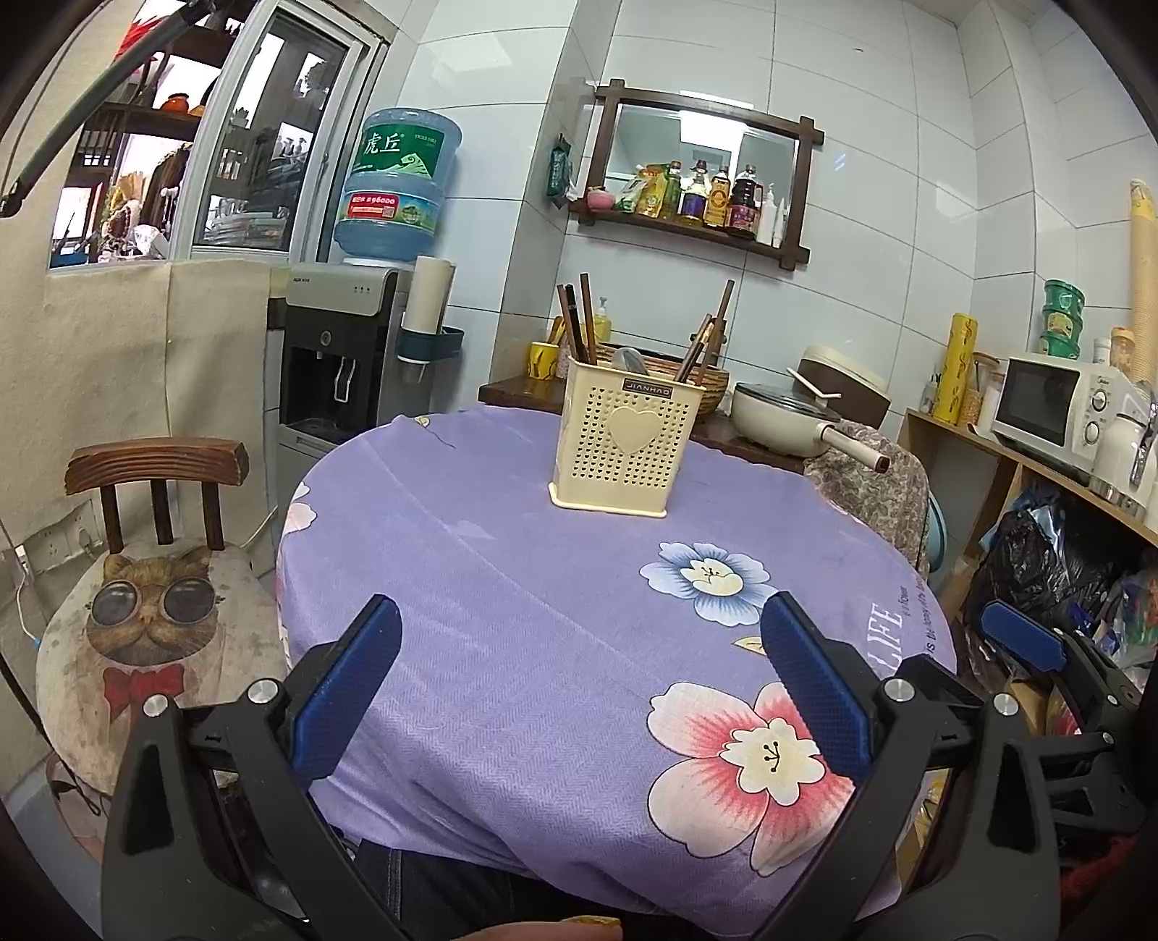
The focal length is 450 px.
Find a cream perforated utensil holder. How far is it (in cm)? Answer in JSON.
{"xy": [623, 433], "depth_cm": 46.1}
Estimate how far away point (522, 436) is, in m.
0.680
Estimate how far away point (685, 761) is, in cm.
19.4
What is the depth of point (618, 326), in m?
1.402
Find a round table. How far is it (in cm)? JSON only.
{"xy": [507, 616], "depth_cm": 29.2}
